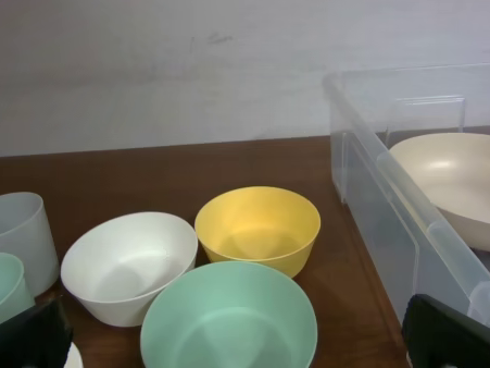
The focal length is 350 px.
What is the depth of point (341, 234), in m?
0.383
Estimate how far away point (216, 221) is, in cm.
37.3
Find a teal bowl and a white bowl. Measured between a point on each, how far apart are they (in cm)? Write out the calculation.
Teal bowl: pixel (228, 335), depth ~ 28.0 cm
White bowl: pixel (134, 254), depth ~ 36.5 cm
Offset across the image ~ 11.2 cm
Depth offset = 36.5 - 28.0 = 8.5 cm
Total distance = sqrt(offset across the image**2 + depth offset**2) = sqrt(11.2**2 + 8.5**2) = 14.1 cm
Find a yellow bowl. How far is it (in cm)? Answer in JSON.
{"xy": [259, 222], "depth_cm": 39.8}
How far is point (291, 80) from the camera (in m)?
0.570
